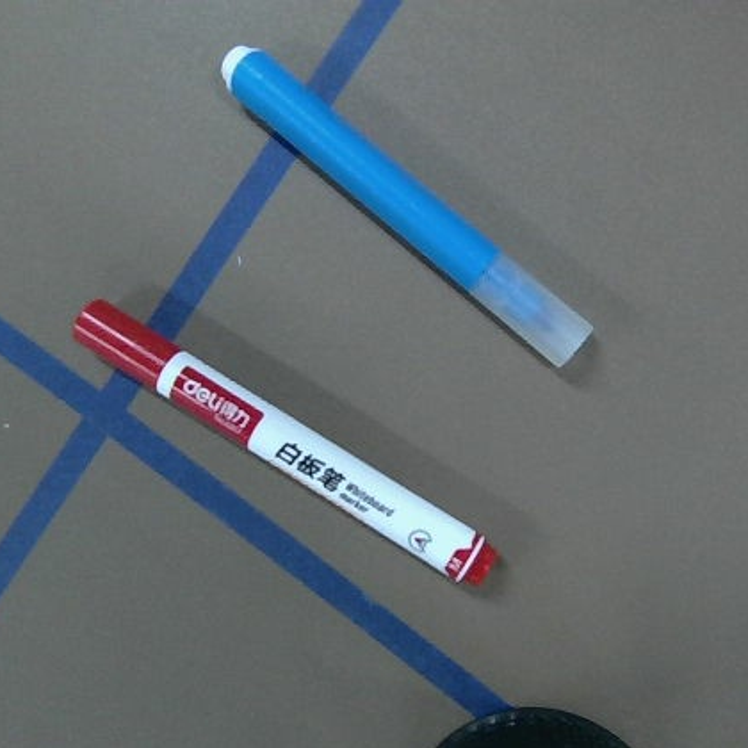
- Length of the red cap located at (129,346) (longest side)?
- It comes to about 30 millimetres.
